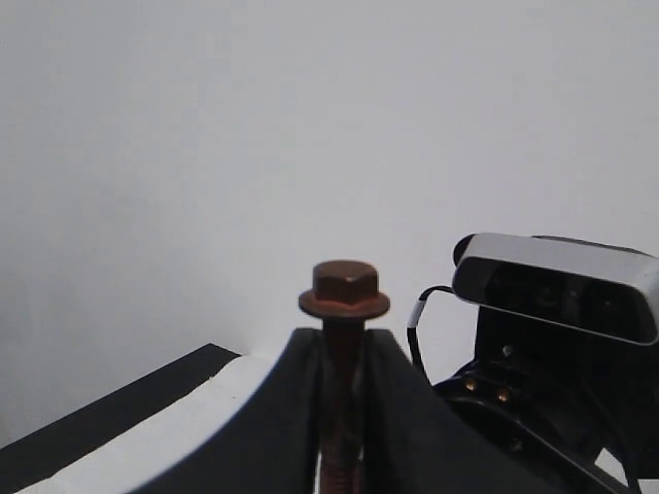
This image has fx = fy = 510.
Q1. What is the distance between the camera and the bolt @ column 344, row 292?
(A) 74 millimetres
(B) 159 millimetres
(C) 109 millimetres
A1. C

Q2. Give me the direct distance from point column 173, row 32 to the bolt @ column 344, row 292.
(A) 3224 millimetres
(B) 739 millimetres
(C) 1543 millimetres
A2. B

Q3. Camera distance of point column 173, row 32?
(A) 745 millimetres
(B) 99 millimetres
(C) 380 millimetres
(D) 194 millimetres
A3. A

